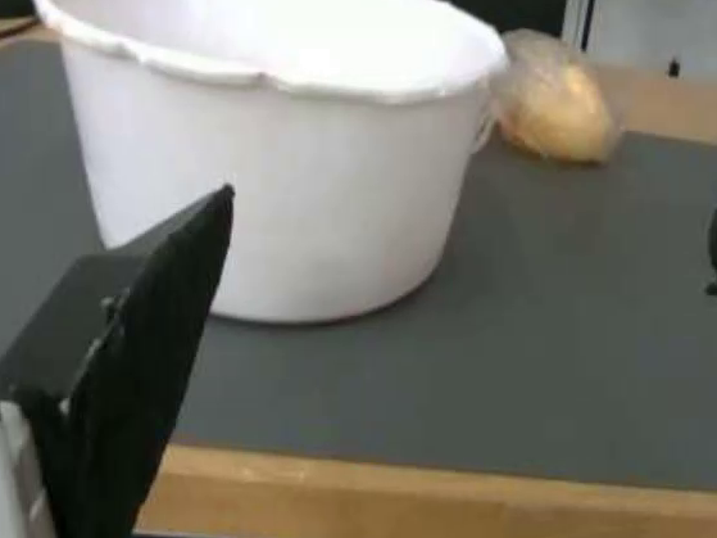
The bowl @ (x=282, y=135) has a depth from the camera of 241 mm.
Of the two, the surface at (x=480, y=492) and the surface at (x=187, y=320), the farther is the surface at (x=480, y=492).
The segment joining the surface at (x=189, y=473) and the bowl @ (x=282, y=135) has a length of 99 mm.
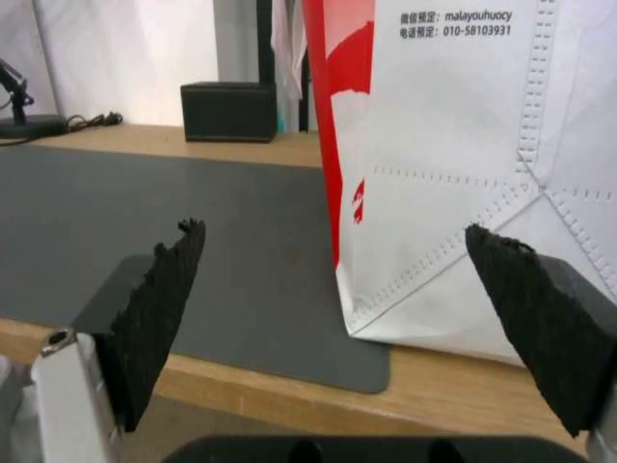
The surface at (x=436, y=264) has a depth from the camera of 205 mm.
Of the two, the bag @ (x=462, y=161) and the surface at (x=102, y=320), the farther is the bag @ (x=462, y=161).
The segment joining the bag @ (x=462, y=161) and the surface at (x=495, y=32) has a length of 53 mm.
